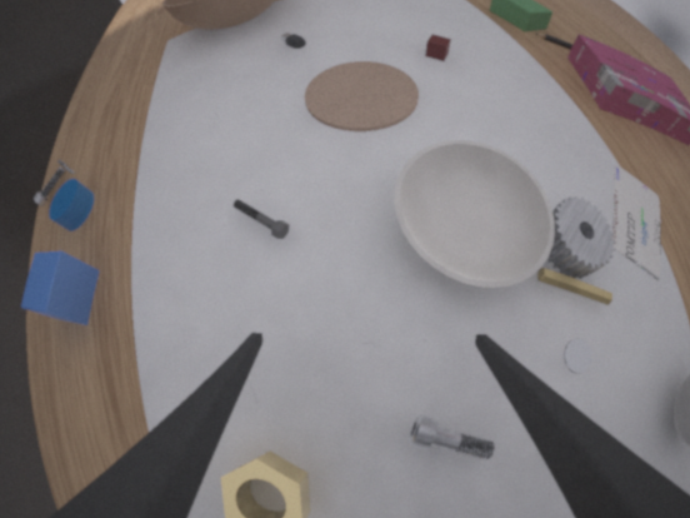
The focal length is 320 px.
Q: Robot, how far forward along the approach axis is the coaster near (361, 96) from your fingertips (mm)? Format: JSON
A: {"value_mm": 113}
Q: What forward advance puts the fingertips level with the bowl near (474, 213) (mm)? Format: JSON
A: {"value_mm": 53}
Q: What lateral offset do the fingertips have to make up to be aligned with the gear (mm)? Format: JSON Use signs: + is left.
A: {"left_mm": -112}
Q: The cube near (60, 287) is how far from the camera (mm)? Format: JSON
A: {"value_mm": 145}
